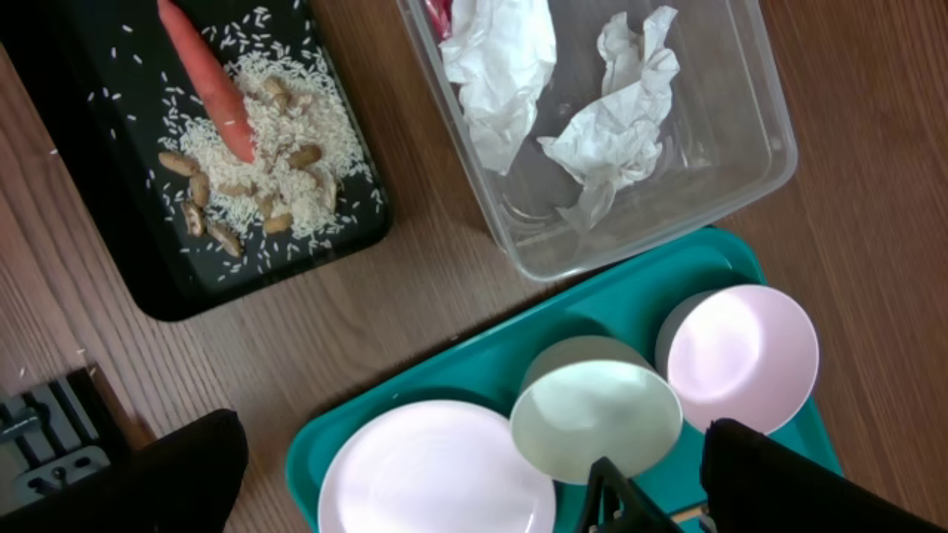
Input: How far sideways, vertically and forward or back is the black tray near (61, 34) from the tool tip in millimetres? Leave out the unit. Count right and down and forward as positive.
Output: (-286, -72, 294)
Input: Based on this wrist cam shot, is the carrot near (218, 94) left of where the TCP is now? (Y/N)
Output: Y
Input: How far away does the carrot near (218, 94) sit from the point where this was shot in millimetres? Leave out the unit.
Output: 321
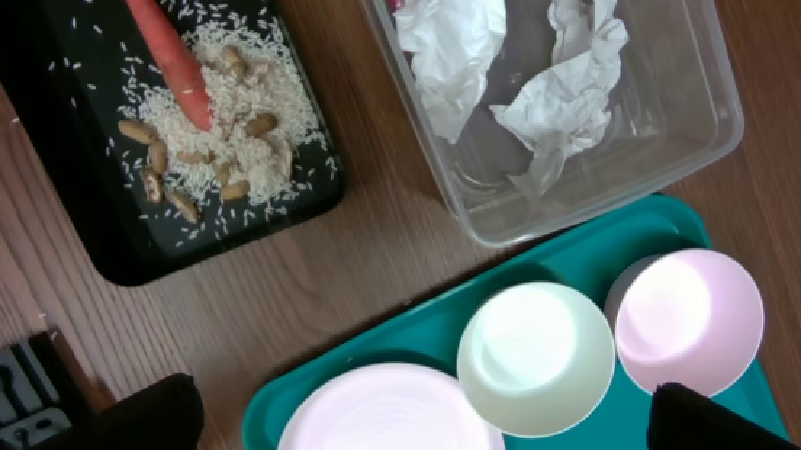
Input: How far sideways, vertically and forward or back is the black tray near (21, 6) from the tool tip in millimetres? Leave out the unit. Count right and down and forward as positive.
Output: (-285, -72, 294)
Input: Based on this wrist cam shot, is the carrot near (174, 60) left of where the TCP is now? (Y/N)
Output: Y
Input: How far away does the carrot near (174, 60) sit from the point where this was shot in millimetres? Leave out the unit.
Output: 320
